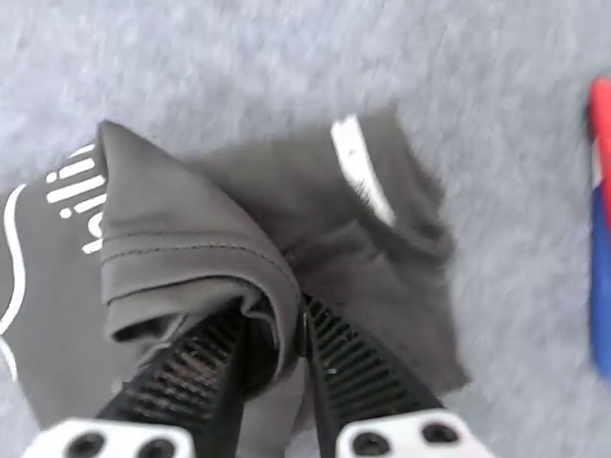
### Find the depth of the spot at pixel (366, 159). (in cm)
19.0 centimeters

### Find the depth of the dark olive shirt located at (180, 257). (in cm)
12.4 centimeters

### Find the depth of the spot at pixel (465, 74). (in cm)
20.3 centimeters

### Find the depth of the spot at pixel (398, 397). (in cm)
8.4 centimeters

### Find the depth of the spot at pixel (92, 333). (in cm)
17.6 centimeters

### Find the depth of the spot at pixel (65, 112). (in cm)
18.2 centimeters

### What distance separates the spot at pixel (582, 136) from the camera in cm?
21.4 centimeters

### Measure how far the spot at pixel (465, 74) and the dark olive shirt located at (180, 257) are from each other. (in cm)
15.7 centimeters

